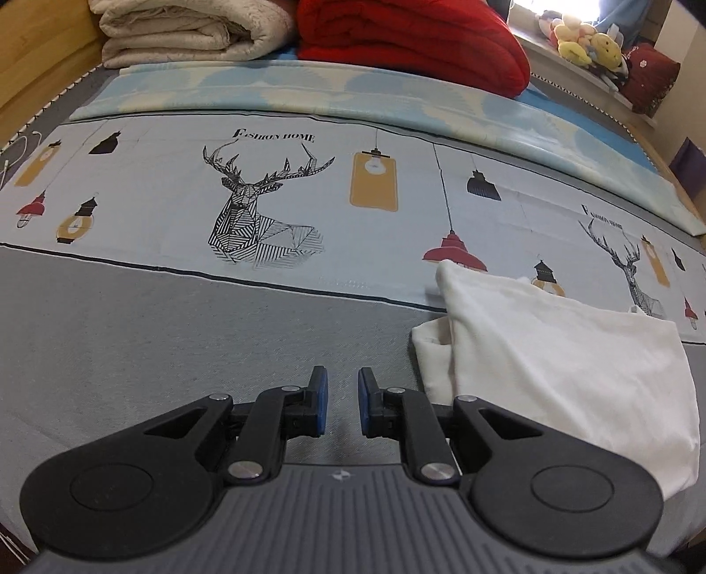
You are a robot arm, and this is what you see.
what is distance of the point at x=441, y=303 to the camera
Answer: 320mm
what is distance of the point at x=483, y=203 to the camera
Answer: 417mm
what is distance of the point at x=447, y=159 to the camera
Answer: 464mm
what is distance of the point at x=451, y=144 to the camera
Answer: 491mm
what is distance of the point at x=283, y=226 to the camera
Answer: 347mm
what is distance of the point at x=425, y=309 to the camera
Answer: 315mm
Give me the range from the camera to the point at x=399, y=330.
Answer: 299mm
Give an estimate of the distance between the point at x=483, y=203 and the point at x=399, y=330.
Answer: 245mm
